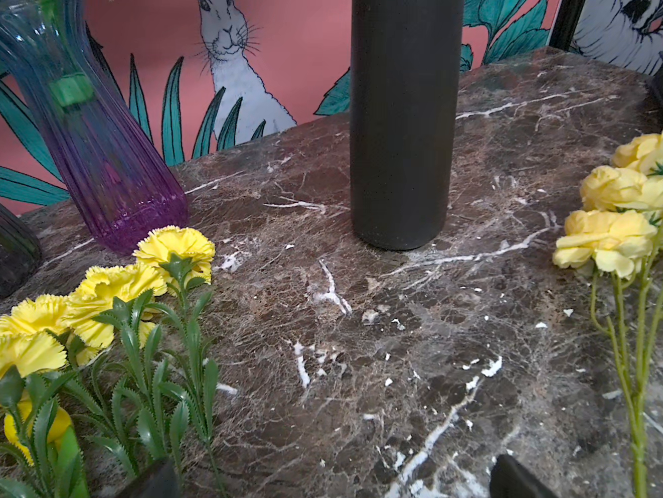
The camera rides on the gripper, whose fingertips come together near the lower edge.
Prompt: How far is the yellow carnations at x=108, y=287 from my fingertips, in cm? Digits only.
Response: 24.8

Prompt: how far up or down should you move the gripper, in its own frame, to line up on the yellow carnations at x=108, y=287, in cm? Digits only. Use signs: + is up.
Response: -3.5

